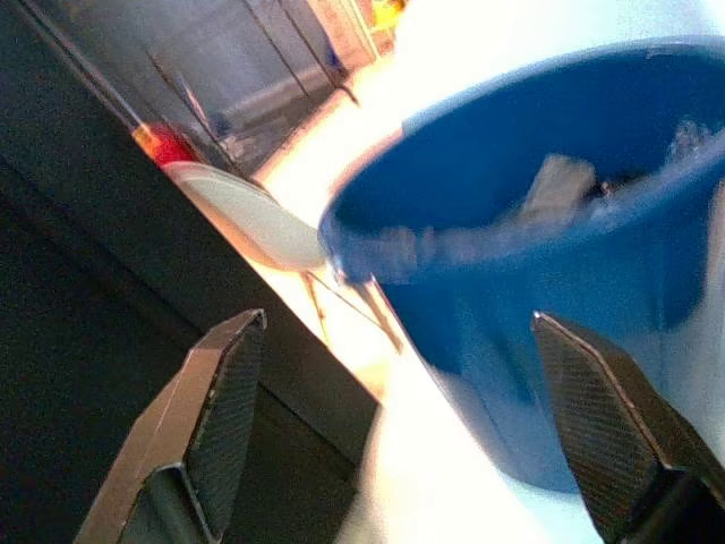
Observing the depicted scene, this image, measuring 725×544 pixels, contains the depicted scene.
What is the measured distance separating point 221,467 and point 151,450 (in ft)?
0.05

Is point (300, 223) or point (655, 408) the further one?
point (300, 223)

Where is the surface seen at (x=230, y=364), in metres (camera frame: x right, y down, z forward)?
(-0.024, 0.018, 0.086)

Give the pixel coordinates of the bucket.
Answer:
[544,285]

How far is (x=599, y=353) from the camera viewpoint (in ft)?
0.28

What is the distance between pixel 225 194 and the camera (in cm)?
82.4

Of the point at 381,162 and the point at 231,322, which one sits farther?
the point at 381,162

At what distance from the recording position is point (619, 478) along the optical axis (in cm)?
7.7

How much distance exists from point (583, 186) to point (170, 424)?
17.24 inches

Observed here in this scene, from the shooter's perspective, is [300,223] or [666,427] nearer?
[666,427]

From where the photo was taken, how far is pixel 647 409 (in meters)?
0.07

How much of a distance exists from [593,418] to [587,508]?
0.02m

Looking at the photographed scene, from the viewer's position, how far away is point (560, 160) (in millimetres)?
456

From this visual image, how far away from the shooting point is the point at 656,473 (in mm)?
67

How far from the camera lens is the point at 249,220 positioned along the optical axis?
0.86 m

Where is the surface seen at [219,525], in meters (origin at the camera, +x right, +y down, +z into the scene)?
(-0.024, 0.044, 0.079)

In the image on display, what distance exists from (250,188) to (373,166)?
43.0 centimetres

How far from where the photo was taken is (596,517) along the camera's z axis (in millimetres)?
86
